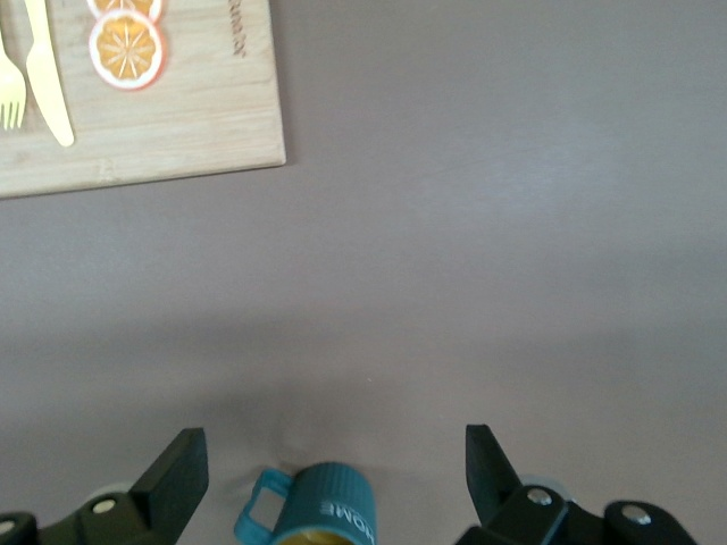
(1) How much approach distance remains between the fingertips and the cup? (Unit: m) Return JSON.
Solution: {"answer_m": 0.130}
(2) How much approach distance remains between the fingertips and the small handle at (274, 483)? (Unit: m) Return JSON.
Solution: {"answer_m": 0.181}
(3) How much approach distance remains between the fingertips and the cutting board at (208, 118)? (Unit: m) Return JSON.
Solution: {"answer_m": 0.203}
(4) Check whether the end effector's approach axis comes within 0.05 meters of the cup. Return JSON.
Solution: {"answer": false}
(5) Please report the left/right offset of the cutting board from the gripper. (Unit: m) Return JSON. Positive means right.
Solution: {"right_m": -0.112}
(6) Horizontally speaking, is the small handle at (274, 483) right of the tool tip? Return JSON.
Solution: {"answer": false}
